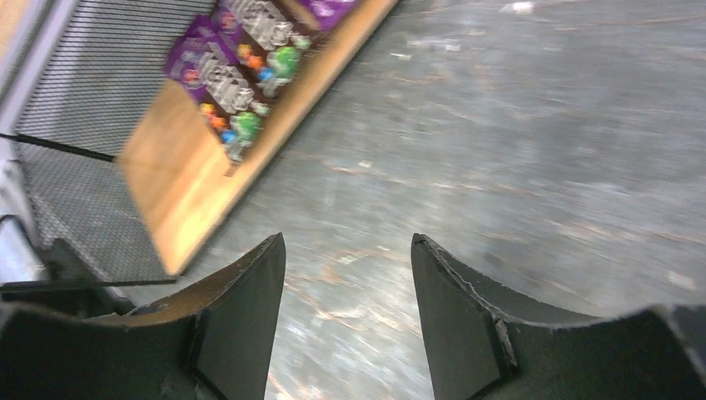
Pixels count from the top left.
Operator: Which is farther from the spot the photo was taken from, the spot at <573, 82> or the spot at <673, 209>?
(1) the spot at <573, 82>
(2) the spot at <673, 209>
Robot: (1) the spot at <573, 82>
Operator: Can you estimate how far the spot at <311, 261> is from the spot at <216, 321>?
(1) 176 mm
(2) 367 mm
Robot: (1) 176 mm
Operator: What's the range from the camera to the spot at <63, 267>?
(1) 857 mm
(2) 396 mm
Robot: (2) 396 mm
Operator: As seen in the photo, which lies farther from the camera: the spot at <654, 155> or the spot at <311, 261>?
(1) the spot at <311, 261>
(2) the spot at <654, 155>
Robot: (1) the spot at <311, 261>
